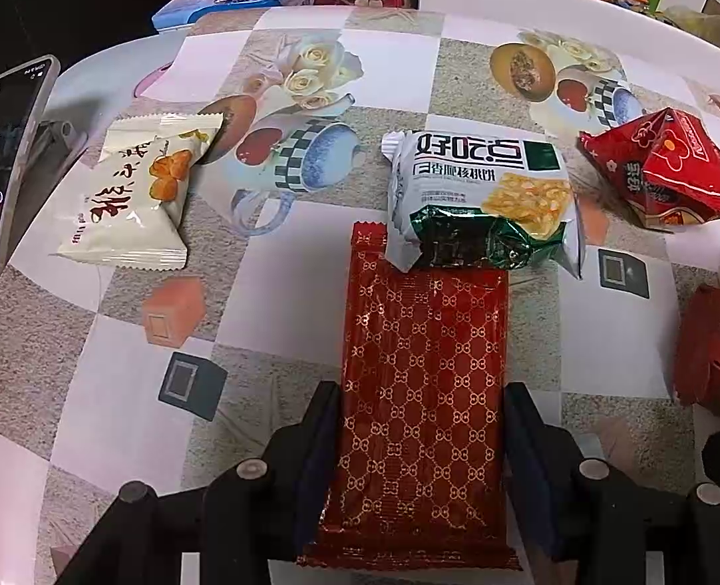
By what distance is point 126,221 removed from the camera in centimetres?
14.7

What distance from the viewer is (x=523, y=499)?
0.084 metres

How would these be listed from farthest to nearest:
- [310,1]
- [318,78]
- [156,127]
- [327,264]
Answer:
1. [310,1]
2. [318,78]
3. [156,127]
4. [327,264]

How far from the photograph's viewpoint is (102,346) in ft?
0.469

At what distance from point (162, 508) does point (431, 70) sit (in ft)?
0.748

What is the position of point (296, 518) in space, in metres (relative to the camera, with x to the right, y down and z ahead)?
(-0.014, 0.045, 0.072)

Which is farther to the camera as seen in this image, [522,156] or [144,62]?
[144,62]

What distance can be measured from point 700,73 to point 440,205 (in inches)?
12.17

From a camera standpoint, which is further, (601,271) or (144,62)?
(144,62)

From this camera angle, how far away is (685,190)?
0.367 ft

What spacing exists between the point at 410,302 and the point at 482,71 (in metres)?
0.153

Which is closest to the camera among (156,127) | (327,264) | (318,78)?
(327,264)

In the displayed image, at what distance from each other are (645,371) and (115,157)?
0.809ft

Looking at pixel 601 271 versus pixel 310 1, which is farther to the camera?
pixel 310 1

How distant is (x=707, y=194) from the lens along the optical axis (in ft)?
0.366

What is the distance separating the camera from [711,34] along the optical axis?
26.3cm

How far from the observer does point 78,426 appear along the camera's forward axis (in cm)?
12.7

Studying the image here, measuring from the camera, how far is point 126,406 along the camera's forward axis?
13.2cm

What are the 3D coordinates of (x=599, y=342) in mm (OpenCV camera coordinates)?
(88, 19, 132)

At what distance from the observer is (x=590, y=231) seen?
155 mm

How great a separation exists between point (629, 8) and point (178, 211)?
477mm

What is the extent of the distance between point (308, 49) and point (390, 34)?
51 millimetres

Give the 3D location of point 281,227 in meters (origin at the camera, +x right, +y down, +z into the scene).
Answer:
(-0.032, -0.026, 0.164)
